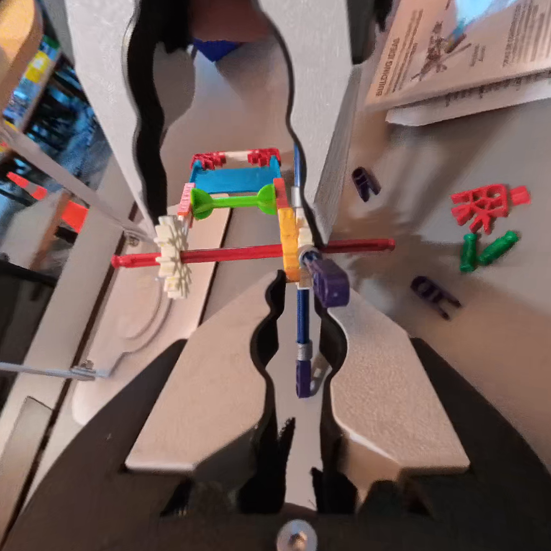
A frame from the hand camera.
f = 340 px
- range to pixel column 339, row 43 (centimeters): 10.3
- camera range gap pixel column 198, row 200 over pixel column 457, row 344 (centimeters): 6.0
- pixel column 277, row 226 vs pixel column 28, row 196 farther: pixel column 28, row 196
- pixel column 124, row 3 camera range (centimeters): 11.6
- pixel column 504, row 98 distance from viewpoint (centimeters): 17.4
